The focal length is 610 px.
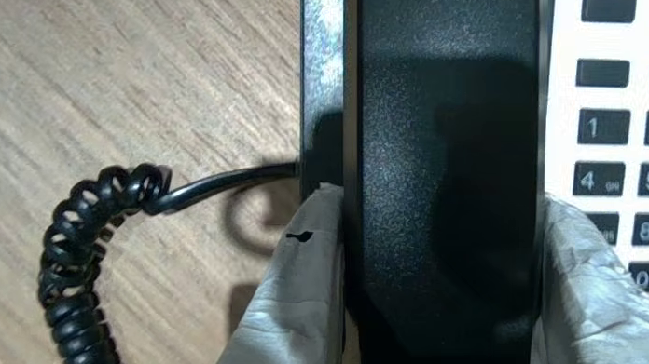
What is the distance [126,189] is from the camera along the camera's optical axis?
0.694 ft

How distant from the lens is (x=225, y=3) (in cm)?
22.8

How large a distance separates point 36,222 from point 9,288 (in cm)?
2.6

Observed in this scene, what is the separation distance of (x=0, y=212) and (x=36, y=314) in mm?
38

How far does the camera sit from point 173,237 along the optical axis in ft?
0.74

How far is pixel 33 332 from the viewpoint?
0.22m

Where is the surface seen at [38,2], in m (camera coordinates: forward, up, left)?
(0.226, 0.061, 0.098)

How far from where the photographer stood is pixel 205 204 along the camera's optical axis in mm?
226

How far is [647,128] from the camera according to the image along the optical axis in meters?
0.17

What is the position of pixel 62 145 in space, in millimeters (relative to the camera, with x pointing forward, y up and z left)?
(226, 12, 92)

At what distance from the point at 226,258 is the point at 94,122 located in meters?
0.07

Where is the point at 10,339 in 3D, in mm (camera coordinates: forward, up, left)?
(224, -57, 112)

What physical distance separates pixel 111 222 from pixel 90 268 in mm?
17

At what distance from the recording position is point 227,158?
22.7 cm

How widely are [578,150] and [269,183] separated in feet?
0.36

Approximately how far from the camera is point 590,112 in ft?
0.56

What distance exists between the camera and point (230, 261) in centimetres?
22.7

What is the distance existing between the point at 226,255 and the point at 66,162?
2.55 inches
